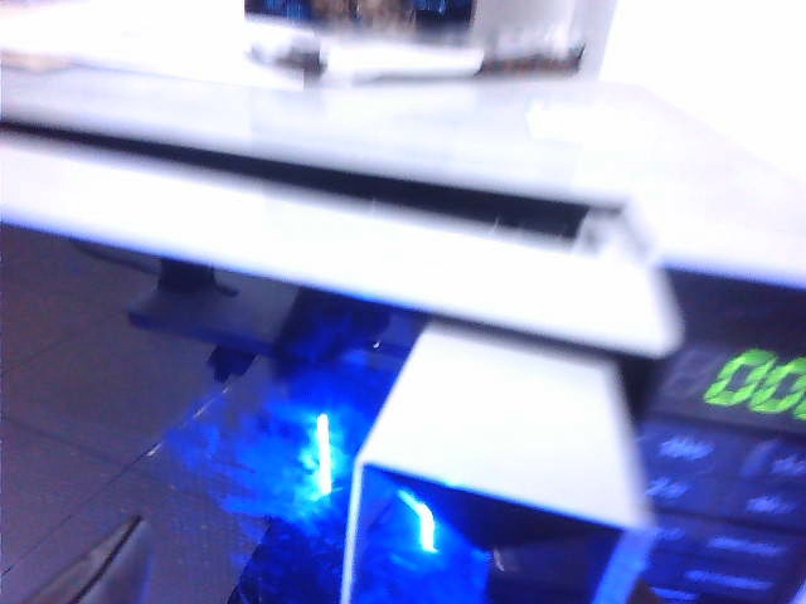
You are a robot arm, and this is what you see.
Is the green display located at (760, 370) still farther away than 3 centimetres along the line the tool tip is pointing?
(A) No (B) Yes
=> B
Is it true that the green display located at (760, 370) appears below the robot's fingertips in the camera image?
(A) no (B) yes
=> A
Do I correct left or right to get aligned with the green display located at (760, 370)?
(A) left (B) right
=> B
